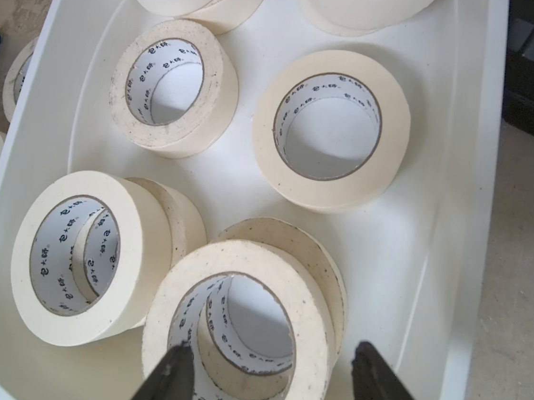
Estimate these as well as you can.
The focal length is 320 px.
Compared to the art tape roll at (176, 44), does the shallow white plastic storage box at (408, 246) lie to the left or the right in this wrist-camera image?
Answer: right
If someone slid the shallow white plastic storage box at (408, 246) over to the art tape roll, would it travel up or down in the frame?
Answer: up
